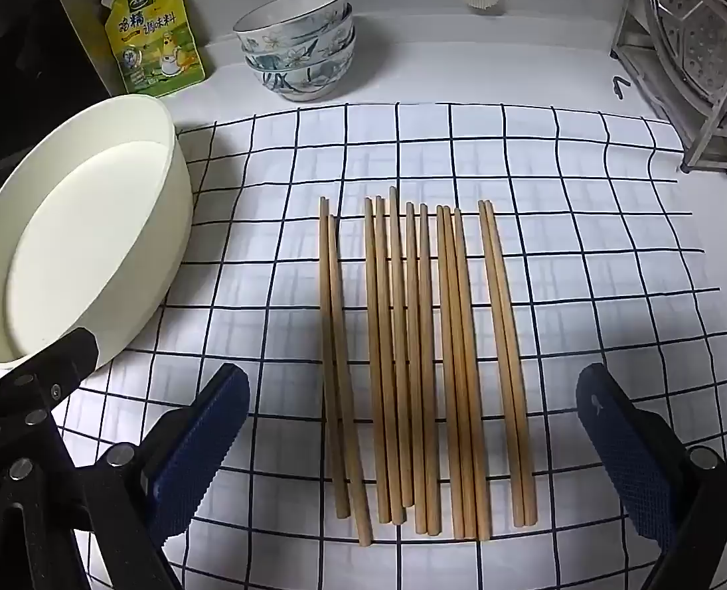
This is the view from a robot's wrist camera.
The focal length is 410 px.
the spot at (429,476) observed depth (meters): 0.228
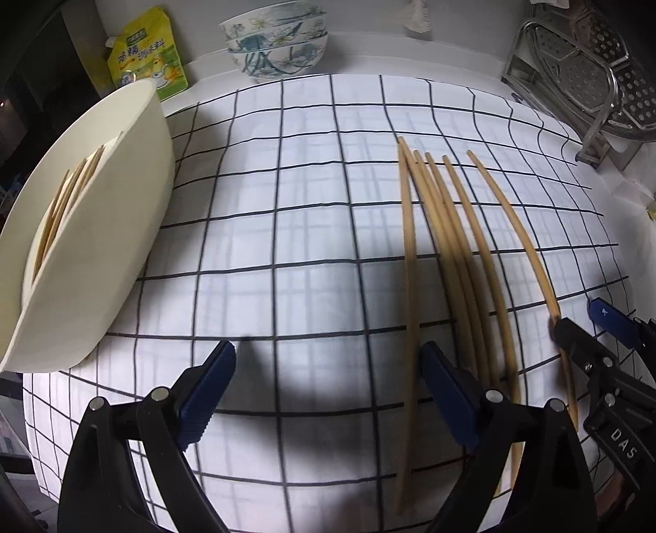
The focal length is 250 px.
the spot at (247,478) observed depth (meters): 0.092
